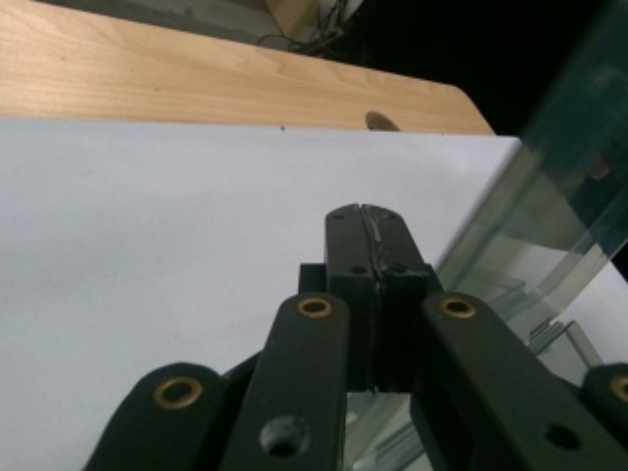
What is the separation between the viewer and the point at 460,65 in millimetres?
1189

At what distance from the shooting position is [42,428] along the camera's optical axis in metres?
0.120

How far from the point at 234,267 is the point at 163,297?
35 mm

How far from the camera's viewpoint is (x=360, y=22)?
1.480 meters

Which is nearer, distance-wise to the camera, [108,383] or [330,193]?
[108,383]

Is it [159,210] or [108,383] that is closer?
[108,383]

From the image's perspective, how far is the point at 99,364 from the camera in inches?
5.39

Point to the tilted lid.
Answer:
(587,156)

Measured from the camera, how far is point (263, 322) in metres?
0.180

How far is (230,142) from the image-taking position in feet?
0.744

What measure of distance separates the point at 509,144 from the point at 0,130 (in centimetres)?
48.9

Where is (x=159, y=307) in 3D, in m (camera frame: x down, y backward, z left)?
(0.027, -0.158, 0.057)

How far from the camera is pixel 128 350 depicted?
0.472 ft

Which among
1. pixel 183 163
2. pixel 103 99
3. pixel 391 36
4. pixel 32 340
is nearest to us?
pixel 32 340

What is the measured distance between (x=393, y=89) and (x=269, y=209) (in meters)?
0.289

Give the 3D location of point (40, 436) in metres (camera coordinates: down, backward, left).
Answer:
(0.057, -0.119, 0.077)

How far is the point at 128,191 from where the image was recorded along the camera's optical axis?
176 mm

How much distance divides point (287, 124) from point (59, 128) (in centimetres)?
16.2
